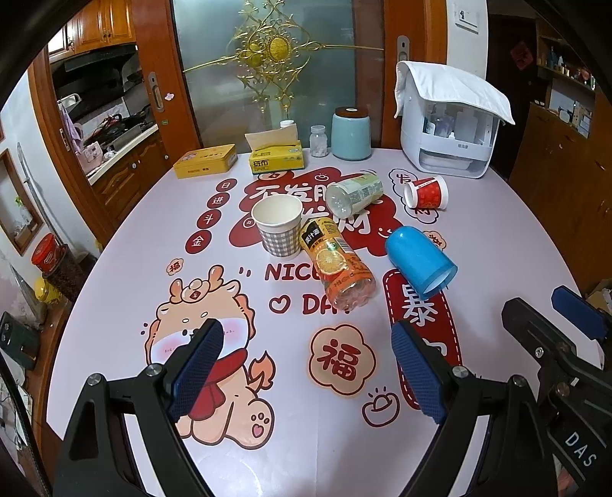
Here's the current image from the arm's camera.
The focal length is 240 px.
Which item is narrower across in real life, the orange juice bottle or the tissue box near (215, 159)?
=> The orange juice bottle.
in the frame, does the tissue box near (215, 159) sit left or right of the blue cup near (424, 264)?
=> Left.
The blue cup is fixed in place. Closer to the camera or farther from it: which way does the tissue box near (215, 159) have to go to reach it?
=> Closer.
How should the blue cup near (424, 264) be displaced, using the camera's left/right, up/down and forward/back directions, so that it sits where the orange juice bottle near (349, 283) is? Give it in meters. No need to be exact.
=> 0.10 m to the left, then 0.02 m down, then 0.01 m back.
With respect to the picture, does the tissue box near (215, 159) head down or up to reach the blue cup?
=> Down.
